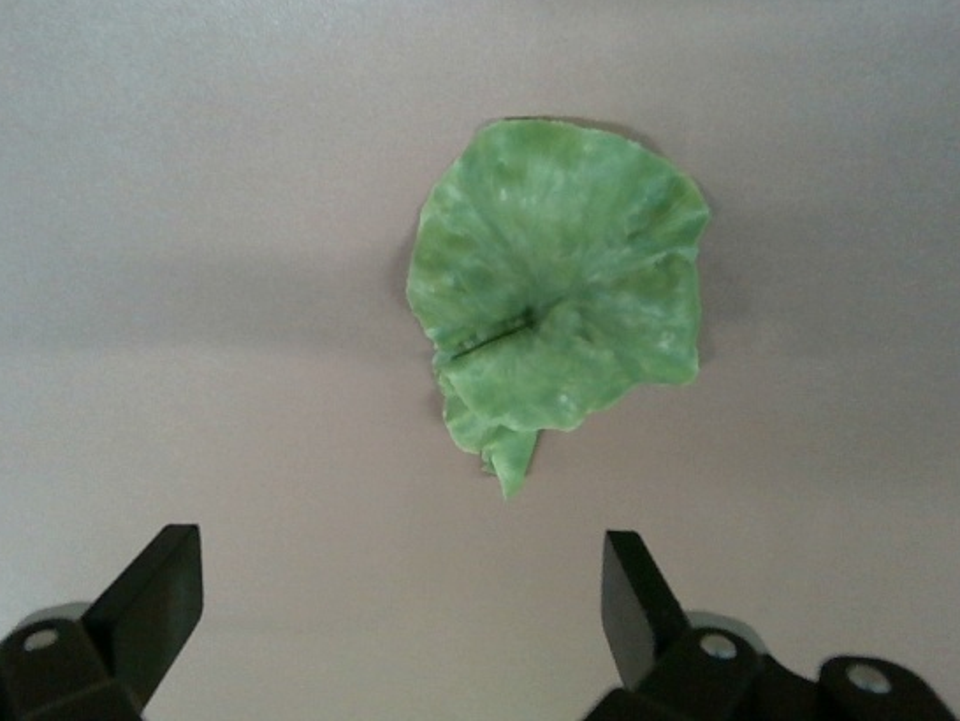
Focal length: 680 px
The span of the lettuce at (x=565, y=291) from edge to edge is 10.8 cm.
